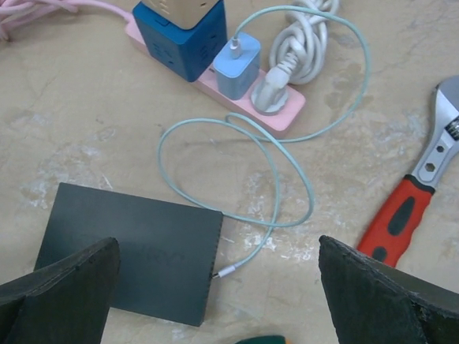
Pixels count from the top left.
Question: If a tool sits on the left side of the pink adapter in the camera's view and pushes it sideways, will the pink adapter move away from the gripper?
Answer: Yes.

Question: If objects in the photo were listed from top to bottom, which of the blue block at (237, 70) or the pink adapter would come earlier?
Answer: The blue block.

